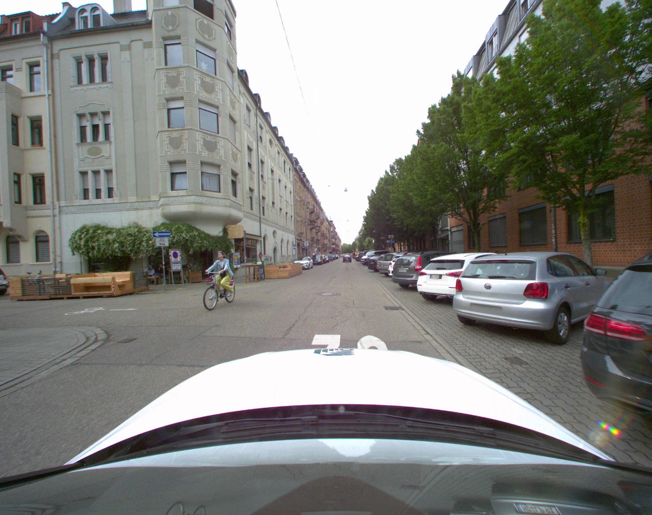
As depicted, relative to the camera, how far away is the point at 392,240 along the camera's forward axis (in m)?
35.9

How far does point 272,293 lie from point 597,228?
15.9 meters

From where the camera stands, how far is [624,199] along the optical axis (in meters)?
10.4

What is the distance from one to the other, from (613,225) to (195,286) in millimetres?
20664

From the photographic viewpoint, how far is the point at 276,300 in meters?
8.32

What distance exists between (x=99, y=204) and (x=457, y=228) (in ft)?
99.9

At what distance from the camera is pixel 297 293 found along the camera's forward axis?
973 cm

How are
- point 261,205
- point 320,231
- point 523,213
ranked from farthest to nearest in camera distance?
point 320,231 > point 261,205 > point 523,213

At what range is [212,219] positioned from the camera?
49.8ft

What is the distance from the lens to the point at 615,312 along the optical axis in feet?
6.18

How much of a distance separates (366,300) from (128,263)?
1553 cm

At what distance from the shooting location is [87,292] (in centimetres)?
1115

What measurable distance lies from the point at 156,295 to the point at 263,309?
7.17m

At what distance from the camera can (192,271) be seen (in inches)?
579

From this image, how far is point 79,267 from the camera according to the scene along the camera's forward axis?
51.0 ft

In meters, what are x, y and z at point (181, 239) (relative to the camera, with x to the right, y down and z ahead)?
(-8.38, -0.90, 13.69)

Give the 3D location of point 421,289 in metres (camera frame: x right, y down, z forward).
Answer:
(2.75, 0.99, 7.35)

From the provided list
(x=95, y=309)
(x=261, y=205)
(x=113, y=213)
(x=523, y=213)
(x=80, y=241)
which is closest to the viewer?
(x=95, y=309)

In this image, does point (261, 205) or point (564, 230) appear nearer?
point (564, 230)

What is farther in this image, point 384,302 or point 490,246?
point 490,246

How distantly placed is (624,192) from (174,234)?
21.5m

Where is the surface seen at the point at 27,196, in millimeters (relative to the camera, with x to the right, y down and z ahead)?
(-19673, -3798, 15824)

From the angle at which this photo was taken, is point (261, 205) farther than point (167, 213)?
Yes
